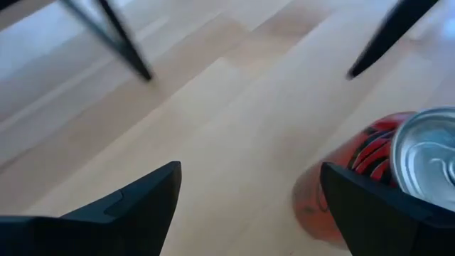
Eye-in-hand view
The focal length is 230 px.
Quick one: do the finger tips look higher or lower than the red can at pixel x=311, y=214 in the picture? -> higher
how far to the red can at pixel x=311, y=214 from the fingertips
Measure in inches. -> 4.5 in
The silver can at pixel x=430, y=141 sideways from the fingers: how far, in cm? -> 8.0 cm to the right
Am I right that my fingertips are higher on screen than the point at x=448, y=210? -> yes
